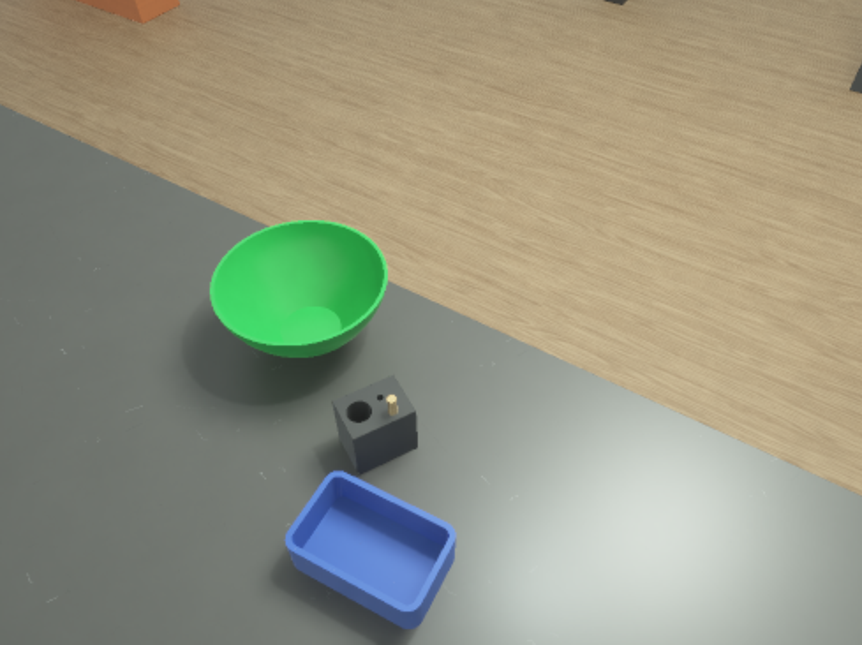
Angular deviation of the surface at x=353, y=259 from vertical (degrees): 30°
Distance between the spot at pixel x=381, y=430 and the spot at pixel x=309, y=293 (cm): 23.1 cm
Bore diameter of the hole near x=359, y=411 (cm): 2.3 cm
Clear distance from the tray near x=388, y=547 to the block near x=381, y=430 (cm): 2.0 cm
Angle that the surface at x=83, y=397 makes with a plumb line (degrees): 90°
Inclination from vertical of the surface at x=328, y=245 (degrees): 27°
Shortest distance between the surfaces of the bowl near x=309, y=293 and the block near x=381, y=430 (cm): 5.5 cm
